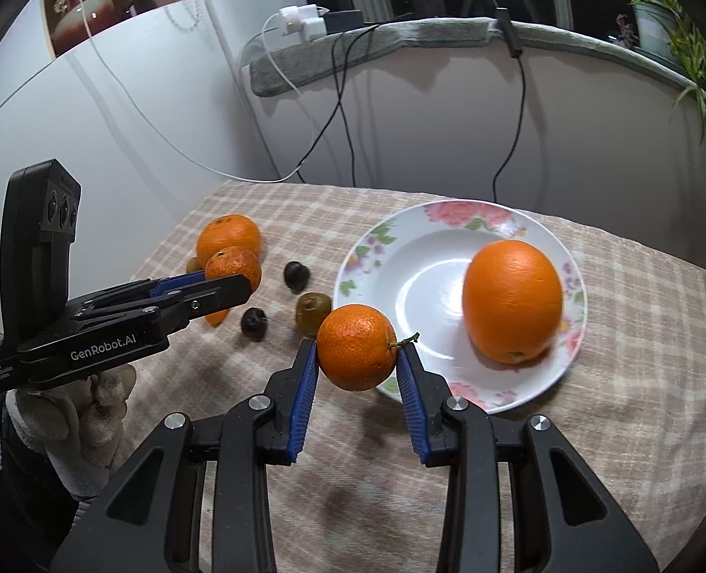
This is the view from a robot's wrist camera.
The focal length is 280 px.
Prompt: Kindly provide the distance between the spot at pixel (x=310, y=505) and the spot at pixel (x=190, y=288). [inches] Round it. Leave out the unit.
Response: 6

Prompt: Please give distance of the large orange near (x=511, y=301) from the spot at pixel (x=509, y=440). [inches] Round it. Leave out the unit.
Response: 3

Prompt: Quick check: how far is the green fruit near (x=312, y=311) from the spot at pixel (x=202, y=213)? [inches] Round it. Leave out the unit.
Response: 13

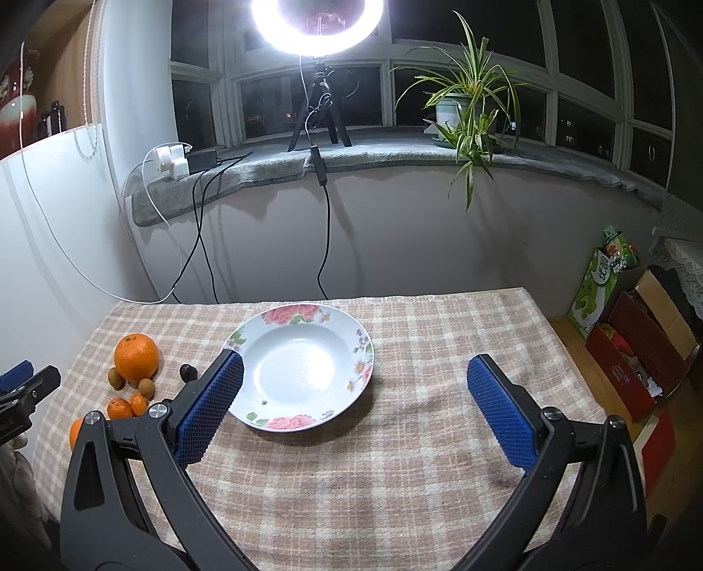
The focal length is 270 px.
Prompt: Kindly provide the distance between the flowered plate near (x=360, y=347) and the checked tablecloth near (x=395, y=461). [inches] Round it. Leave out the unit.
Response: 5

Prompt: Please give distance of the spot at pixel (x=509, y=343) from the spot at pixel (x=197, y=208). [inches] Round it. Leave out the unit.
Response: 23

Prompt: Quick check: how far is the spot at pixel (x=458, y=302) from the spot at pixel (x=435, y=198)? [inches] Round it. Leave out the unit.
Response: 8

